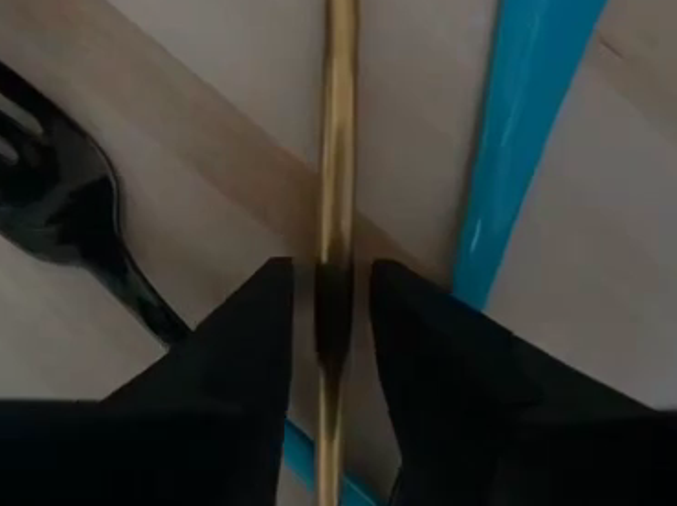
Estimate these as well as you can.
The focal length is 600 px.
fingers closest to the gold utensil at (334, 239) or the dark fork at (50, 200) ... the gold utensil
